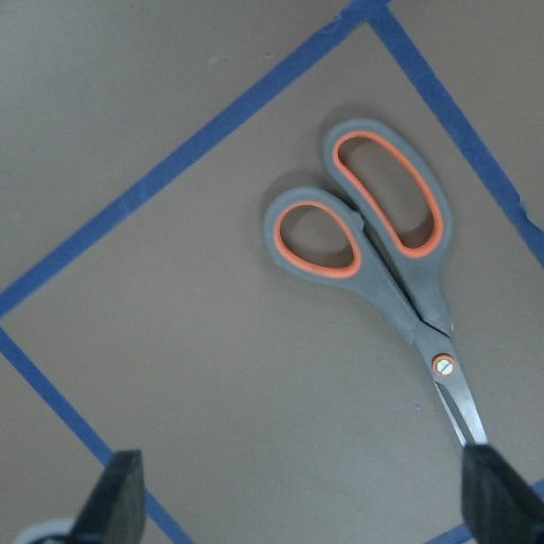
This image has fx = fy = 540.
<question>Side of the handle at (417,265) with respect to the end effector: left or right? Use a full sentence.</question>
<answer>From the hand's current position, the handle at (417,265) is to the right.</answer>
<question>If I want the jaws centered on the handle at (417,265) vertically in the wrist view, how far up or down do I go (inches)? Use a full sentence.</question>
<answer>The tool-frame vertical offset from the gripper line to the handle at (417,265) comes out to 2.0 inches up.</answer>
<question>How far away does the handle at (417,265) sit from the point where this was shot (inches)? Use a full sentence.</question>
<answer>The camera sees the handle at (417,265) at a depth of 9.4 inches.</answer>
